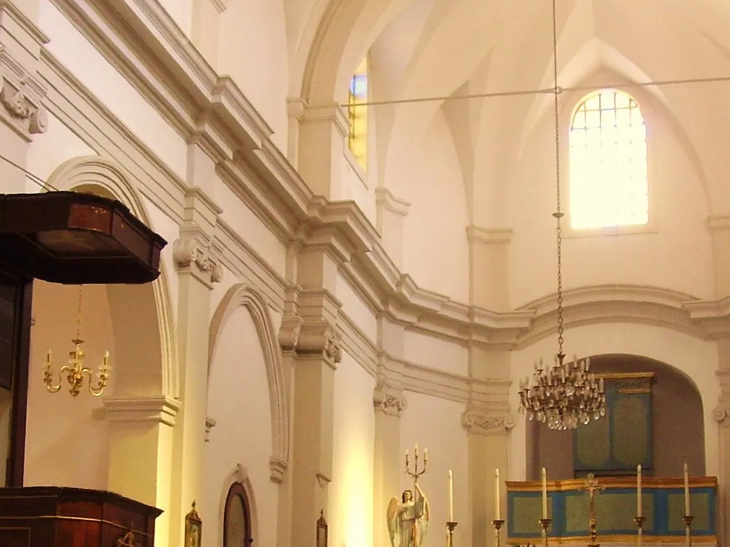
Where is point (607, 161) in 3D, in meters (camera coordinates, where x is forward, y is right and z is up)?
(22.84, 3.59, 1.65)

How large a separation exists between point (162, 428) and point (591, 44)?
459 inches

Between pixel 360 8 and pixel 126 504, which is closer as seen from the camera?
pixel 126 504

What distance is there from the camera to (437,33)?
20.0m

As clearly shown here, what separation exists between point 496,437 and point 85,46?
37.9 feet

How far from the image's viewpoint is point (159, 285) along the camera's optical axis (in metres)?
12.4

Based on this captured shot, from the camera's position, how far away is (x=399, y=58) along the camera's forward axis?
19909mm

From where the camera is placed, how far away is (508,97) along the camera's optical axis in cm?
2235

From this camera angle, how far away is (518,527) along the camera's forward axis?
20.1 metres

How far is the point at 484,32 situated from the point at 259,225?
6.17 m

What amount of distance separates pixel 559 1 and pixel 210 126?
8367 mm

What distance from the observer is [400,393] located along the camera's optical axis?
2032cm

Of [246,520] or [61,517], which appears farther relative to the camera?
[246,520]

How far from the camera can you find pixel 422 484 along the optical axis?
2052 cm

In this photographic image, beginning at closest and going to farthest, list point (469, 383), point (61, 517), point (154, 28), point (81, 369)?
point (61, 517), point (81, 369), point (154, 28), point (469, 383)

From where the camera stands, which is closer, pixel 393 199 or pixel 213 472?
pixel 213 472

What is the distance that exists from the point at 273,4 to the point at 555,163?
296 inches

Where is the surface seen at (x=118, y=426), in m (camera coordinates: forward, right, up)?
(12.46, -2.01, -1.25)

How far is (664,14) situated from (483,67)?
2.54 m

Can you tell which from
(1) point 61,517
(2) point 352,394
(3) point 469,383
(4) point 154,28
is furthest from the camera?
(3) point 469,383

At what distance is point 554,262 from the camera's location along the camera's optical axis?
22.4 metres

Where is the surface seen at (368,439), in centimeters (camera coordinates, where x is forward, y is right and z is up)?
(1934, 5, -210)

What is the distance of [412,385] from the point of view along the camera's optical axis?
2073 centimetres
